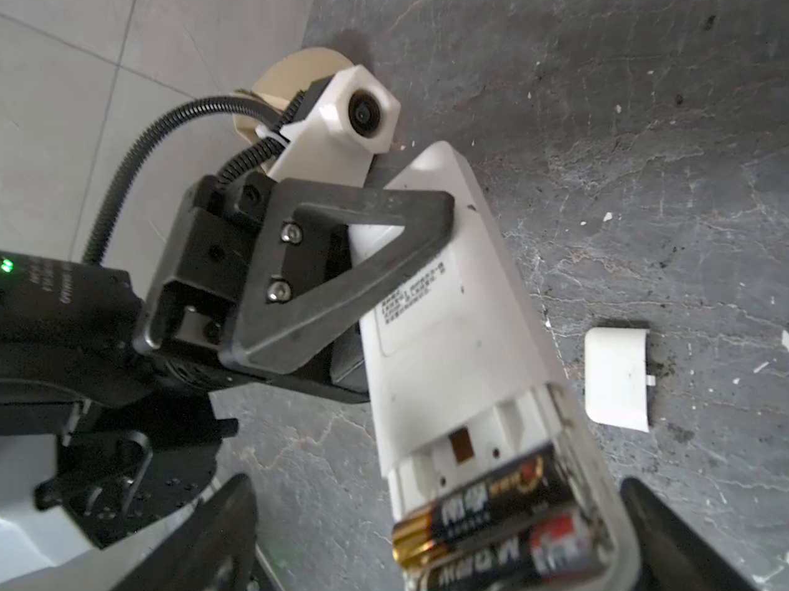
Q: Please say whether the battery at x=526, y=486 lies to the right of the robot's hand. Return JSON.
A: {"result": true}
